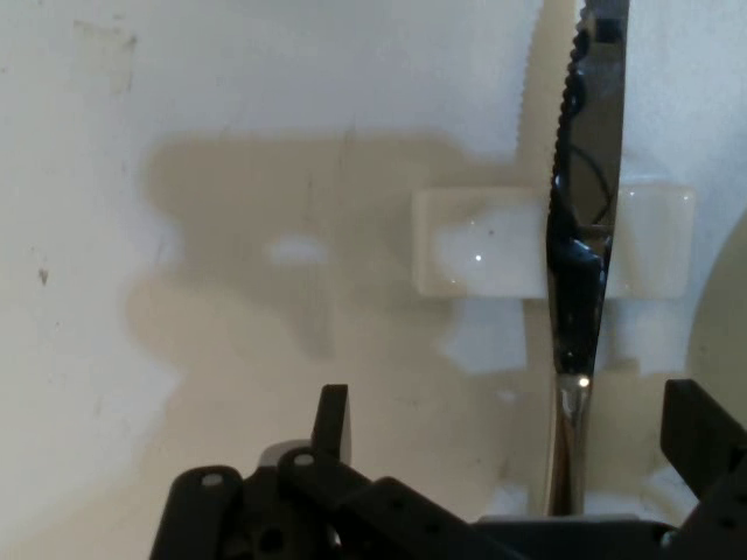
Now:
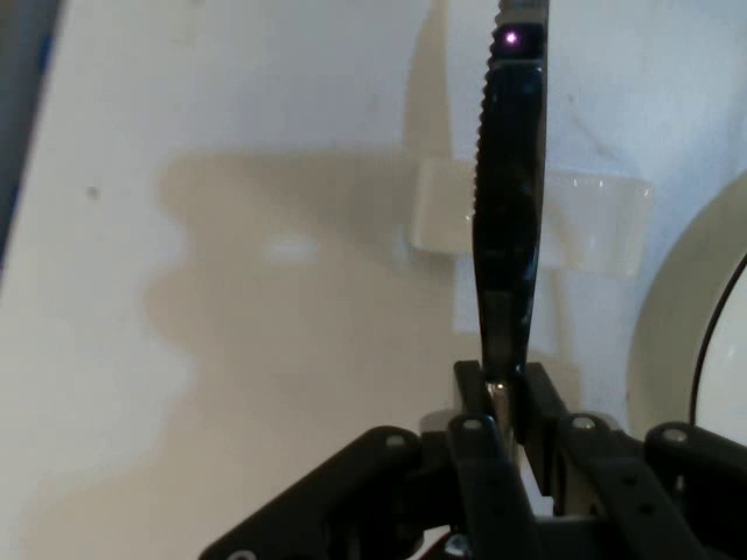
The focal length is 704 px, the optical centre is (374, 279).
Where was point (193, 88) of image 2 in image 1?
[141, 142]
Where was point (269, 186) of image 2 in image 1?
[245, 242]
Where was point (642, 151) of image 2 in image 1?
[673, 148]
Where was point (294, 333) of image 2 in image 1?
[298, 402]
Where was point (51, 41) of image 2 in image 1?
out of view
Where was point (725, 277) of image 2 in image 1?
out of view
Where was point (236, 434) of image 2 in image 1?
hidden
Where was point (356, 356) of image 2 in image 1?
[371, 420]
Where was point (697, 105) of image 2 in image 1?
[732, 87]
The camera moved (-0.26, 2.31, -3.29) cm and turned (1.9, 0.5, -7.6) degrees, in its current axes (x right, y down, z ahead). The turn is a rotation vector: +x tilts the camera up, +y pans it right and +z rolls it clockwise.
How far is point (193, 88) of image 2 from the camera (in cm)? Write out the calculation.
In image 1: (141, 142)
Lens distortion: small
Corrected for the turn = (141, 142) rotated by (-1.9, -0.5, 7.6) degrees = (154, 136)
Disparity in y = 136 - 88 = 48 px
Pixels from centre = 136 - 279 = -143 px
Depth = (focal length * move down - pixels from centre * move ahead) / disparity = (704 * 2.31 - (-143) * (-3.29)) / 48 = (1626.24 - 470.47) / 48 = 1155.77 / 48 = 24.1 cm
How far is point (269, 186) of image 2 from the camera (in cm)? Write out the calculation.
In image 1: (245, 242)
Lens distortion: small
Corrected for the turn = (245, 242) rotated by (-1.9, -0.5, 7.6) degrees = (243, 248)
Disparity in y = 248 - 186 = 62 px
Pixels from centre = 248 - 279 = -31 px
Depth = (focal length * move down - pixels from centre * move ahead) / disparity = (704 * 2.31 - (-31) * (-3.29)) / 62 = (1626.24 - 101.99) / 62 = 1524.25 / 62 = 24.6 cm
